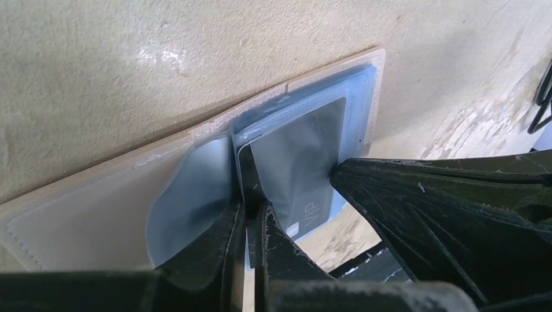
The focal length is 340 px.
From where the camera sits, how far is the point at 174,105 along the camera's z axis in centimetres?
10.7

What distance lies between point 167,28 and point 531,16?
11.48 inches

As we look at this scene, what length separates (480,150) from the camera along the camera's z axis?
38.4cm

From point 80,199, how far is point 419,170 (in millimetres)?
129

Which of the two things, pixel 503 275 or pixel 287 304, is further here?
pixel 503 275

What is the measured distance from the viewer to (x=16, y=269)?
0.11 meters

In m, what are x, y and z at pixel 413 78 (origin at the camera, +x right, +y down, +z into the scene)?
(0.079, -0.045, 0.194)

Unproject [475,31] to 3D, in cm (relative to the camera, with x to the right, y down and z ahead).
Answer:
(12.5, -7.8, 21.1)

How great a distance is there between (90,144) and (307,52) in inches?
3.26

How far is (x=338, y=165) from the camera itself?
6.73 inches

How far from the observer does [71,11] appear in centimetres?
7.6

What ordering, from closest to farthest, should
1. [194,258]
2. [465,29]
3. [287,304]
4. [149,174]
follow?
1. [287,304]
2. [194,258]
3. [149,174]
4. [465,29]

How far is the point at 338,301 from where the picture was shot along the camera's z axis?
0.03m

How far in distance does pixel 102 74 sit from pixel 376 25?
11.4cm

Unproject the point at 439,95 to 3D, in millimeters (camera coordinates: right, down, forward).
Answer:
(111, -41, 229)

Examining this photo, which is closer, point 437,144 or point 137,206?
point 137,206

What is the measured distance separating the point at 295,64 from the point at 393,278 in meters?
0.34

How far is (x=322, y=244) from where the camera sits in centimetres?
24.4

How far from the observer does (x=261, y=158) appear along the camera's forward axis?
138mm

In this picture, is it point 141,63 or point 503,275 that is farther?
point 503,275

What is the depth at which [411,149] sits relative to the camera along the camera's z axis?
0.25 m

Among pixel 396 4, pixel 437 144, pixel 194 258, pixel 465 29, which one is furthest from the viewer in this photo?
pixel 437 144

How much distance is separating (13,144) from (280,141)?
0.09m
